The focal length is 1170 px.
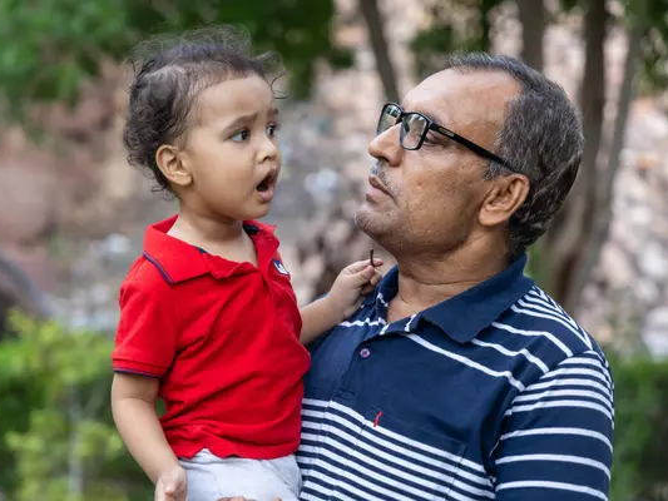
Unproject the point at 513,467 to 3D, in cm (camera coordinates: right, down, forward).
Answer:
(32, 39, 211)

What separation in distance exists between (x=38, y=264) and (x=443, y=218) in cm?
1159

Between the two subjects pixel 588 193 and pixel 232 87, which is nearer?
pixel 232 87

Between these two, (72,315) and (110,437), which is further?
(72,315)

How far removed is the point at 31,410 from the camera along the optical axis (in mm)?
7354

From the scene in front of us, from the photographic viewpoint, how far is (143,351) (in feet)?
7.28

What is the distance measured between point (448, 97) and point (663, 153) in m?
13.4

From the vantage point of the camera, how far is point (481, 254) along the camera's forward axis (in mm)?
2485

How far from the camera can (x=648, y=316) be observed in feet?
44.3

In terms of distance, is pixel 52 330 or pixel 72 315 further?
pixel 72 315

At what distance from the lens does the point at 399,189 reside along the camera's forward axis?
2420 millimetres

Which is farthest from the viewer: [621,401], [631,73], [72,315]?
[72,315]

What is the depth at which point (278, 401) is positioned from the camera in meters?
2.37

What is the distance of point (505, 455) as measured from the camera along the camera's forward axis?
214cm

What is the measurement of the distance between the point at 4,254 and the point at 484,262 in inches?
428

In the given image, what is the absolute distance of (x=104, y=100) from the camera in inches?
565

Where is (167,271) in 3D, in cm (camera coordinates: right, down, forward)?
(-32, 4, 225)

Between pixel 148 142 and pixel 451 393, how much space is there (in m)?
0.79

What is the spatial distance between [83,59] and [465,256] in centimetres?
385

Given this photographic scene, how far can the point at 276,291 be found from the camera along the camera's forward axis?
241 cm

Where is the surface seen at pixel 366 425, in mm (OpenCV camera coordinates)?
(65, 349, 2335)

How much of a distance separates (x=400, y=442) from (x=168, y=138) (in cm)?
76

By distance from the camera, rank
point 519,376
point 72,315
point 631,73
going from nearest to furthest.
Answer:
point 519,376, point 631,73, point 72,315
